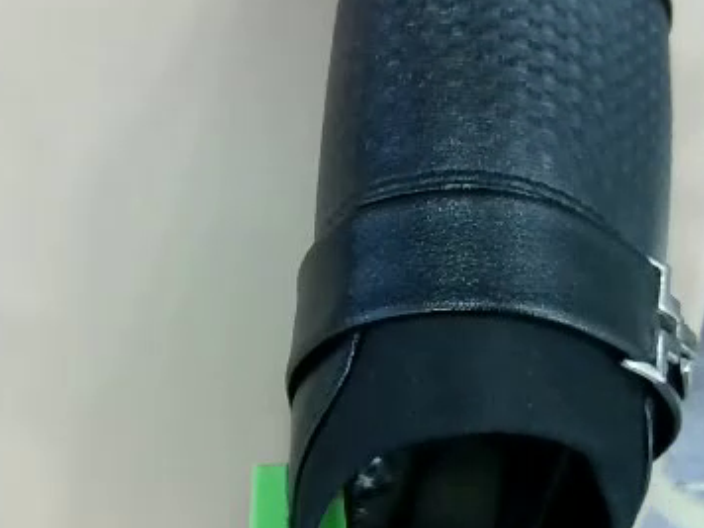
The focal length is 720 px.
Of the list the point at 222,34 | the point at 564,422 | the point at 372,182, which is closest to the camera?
the point at 564,422

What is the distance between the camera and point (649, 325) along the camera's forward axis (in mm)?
115

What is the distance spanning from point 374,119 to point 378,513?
8.3cm

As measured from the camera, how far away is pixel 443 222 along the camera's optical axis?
114 mm

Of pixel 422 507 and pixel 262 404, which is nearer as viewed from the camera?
pixel 422 507

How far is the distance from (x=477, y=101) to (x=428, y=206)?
2.2 centimetres

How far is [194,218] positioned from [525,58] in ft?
0.35

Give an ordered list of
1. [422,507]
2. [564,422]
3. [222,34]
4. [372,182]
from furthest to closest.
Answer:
[222,34]
[422,507]
[372,182]
[564,422]

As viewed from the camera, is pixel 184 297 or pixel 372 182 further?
pixel 184 297

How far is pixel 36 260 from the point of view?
0.20m

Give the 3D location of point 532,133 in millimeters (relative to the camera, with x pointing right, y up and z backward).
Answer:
(31, 23, -120)

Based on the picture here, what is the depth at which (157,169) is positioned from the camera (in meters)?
0.20

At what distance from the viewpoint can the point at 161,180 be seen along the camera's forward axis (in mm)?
197

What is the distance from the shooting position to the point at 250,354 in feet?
0.67

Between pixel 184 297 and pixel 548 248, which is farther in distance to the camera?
pixel 184 297

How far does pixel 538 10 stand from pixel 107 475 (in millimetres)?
184

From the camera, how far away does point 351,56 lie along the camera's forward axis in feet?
0.45

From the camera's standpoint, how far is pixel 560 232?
11.3 centimetres

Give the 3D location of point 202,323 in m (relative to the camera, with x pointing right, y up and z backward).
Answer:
(-0.043, -0.017, -0.204)

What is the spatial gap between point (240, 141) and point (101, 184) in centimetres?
4.3

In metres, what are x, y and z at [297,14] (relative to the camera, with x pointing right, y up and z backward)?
(-0.014, 0.068, -0.188)

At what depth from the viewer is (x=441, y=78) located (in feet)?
0.41

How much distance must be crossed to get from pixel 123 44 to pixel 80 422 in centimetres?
11.7
